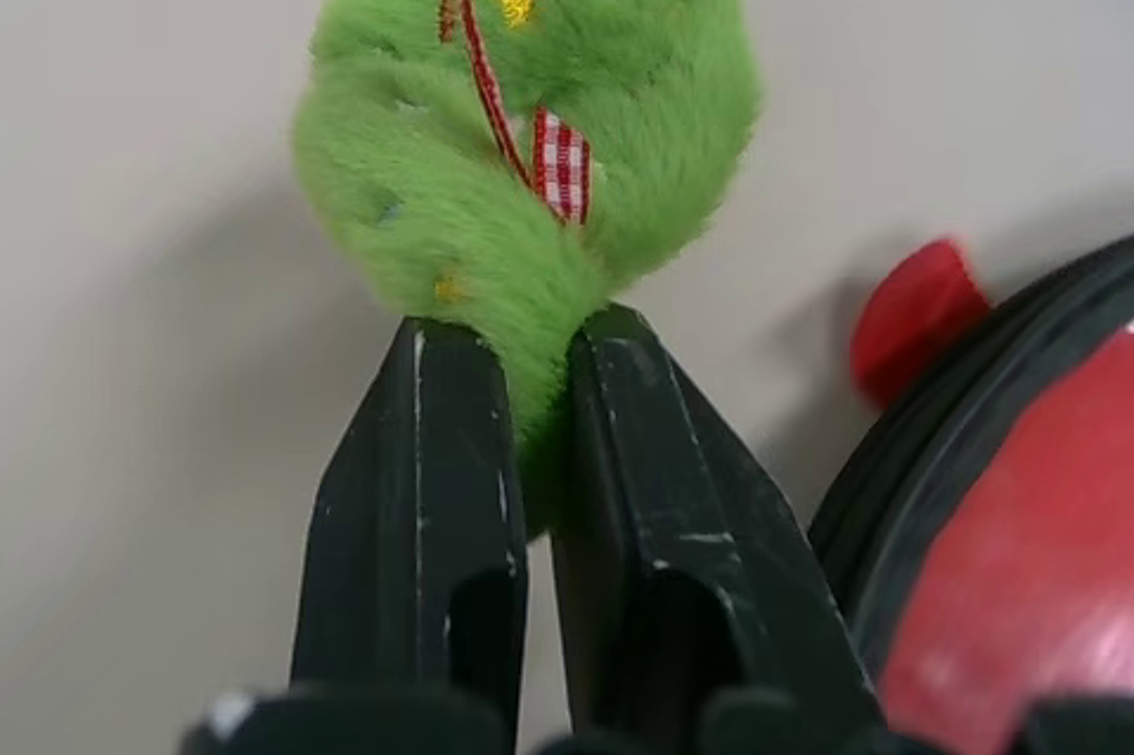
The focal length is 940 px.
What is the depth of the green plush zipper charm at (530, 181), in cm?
10.5
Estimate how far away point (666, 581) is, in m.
0.063
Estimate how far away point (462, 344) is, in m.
0.083
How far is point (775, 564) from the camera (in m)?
0.065
